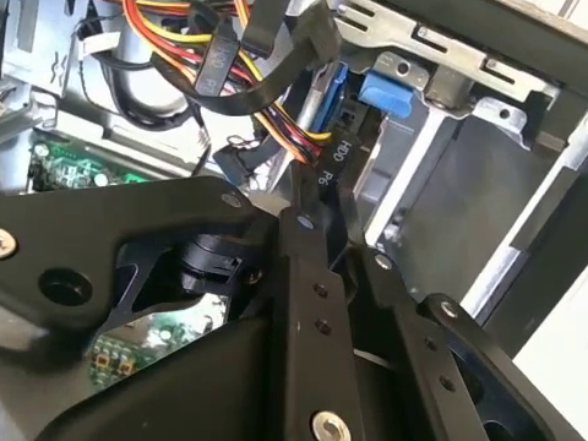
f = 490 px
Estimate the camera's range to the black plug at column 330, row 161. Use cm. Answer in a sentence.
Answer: In camera coordinates, the black plug at column 330, row 161 has a depth of 15.2 cm.
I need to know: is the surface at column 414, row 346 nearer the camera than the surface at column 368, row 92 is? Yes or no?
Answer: Yes
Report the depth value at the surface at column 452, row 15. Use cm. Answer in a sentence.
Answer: Looking through the camera, the surface at column 452, row 15 is about 12.9 cm away.
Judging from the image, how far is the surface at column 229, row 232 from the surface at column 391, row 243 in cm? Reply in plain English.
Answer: Straight-line distance, the surface at column 229, row 232 to the surface at column 391, row 243: 24.0 cm.
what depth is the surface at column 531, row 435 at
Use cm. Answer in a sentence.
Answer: In camera coordinates, the surface at column 531, row 435 has a depth of 8.8 cm.
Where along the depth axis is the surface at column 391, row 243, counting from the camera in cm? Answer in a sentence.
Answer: The surface at column 391, row 243 lies at roughly 33.6 cm from the camera.
